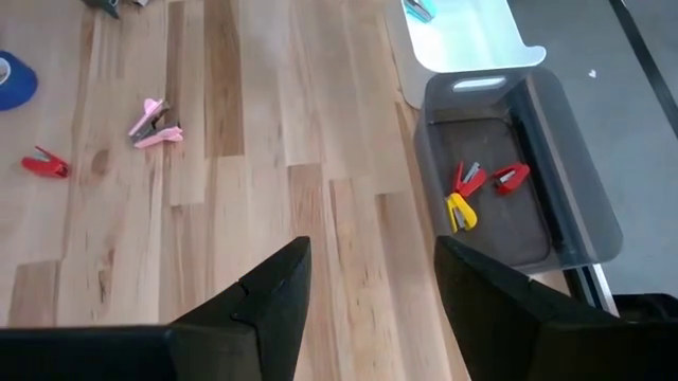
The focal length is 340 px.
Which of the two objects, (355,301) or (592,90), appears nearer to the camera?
(355,301)

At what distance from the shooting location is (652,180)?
4.436 ft

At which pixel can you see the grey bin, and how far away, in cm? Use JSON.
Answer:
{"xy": [498, 191], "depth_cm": 37.3}

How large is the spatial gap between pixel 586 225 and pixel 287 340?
0.34m

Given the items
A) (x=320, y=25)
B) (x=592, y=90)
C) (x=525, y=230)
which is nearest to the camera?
(x=525, y=230)

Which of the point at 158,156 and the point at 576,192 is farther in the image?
the point at 158,156

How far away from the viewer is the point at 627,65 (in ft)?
5.08

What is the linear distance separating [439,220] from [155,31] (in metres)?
0.41

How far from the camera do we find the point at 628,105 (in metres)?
1.47

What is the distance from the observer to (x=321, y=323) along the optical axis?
0.33 m

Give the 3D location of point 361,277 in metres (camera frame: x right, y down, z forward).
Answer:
(0.017, 0.087, 0.342)

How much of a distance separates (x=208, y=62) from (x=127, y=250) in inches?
9.18

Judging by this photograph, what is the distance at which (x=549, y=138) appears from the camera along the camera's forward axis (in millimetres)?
360

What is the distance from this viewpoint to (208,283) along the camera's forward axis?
332mm

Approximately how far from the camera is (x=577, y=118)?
143.2 cm

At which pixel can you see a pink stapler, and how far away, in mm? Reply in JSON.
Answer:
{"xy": [159, 138], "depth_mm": 366}

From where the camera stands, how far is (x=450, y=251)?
0.09 m

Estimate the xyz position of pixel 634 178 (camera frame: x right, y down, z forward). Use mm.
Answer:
(1151, -48, 1349)

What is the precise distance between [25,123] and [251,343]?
0.47m
